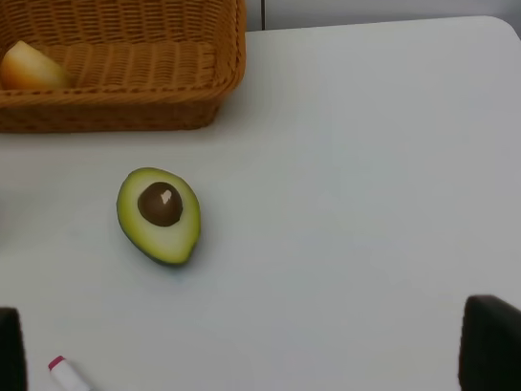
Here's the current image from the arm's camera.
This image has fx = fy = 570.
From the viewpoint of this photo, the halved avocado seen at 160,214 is 44.0 cm away.
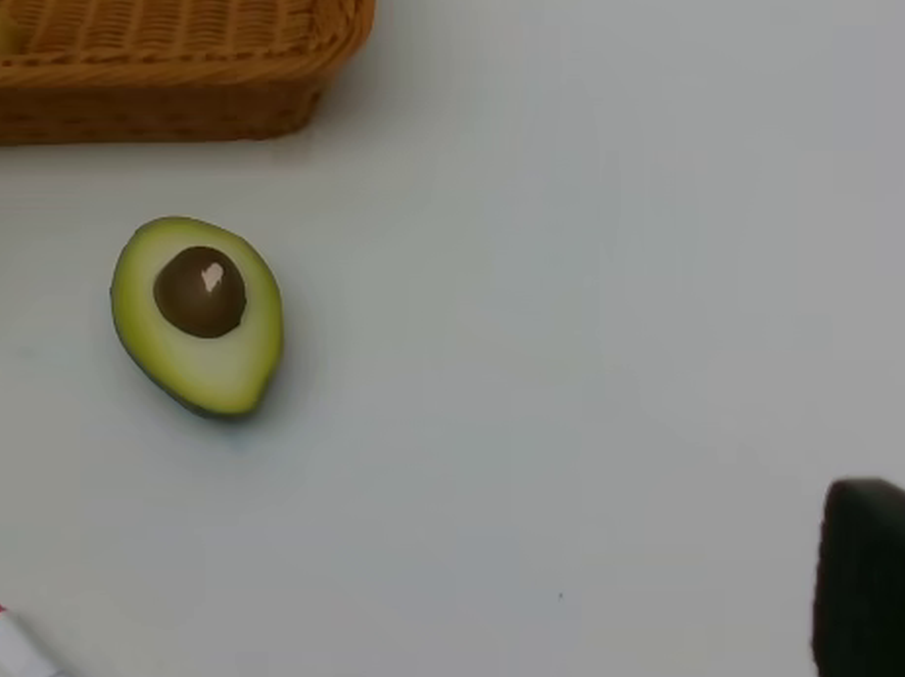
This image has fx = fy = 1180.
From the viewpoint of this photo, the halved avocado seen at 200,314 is 44.0 cm away.
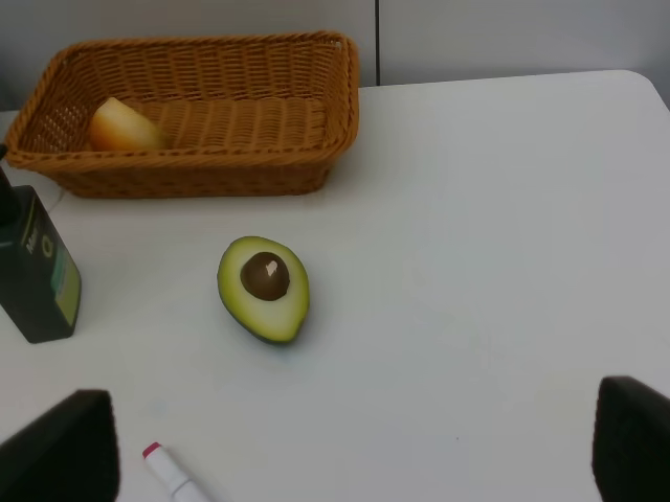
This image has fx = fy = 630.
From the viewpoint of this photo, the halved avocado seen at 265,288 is 44.0 cm away.
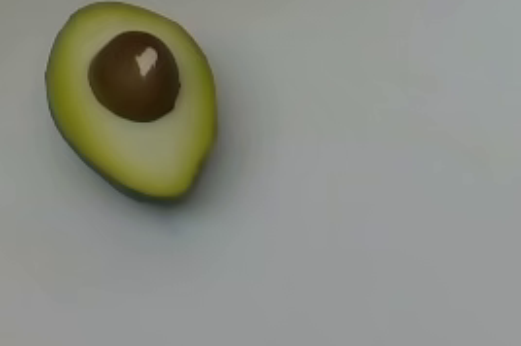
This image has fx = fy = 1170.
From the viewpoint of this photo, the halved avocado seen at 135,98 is 44.0 cm away.
